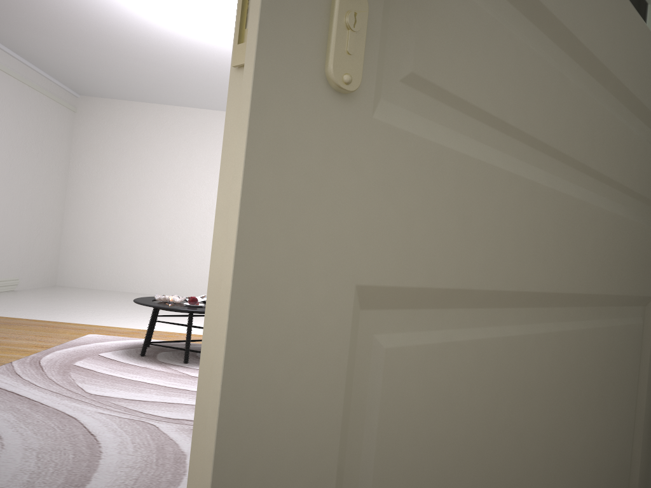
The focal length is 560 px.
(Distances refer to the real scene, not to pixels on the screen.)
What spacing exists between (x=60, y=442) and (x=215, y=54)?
5246 mm

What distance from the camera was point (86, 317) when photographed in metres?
6.35

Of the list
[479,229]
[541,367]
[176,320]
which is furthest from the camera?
[176,320]

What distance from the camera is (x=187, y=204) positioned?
9534mm

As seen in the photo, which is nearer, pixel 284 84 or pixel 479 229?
pixel 284 84

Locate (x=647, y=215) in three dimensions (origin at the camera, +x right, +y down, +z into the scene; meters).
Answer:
(0.55, -0.05, 1.03)

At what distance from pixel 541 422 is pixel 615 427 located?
1.07 ft

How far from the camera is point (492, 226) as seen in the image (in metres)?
0.56

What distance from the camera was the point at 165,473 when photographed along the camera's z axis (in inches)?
91.7

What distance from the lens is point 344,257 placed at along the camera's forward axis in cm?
40

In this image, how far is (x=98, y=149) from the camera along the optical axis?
31.1 ft

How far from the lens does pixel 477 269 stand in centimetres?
55

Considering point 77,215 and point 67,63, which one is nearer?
point 67,63

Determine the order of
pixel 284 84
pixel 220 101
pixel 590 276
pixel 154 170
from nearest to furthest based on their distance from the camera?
pixel 284 84 < pixel 590 276 < pixel 220 101 < pixel 154 170

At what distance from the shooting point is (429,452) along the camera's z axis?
51cm

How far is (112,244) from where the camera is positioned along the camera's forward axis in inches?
373

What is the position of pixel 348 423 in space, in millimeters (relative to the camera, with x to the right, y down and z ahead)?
(1, 137, 432)

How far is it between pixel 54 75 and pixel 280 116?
9.45 m

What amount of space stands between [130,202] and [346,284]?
32.2 ft

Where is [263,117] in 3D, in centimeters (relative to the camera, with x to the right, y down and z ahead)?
(-5, -8, 34)

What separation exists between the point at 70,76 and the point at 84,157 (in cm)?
155

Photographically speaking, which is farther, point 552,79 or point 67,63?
point 67,63

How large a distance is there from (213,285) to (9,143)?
8648 millimetres
